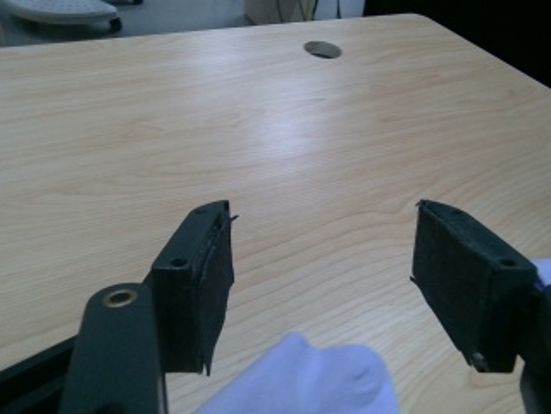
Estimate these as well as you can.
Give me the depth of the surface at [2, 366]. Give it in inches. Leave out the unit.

7.3

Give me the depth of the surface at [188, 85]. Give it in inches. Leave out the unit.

15.0

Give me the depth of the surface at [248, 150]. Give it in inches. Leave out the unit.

12.6

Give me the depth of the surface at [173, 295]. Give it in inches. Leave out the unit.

2.7

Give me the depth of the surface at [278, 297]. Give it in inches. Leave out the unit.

9.0

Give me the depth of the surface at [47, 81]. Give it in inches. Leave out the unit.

14.1

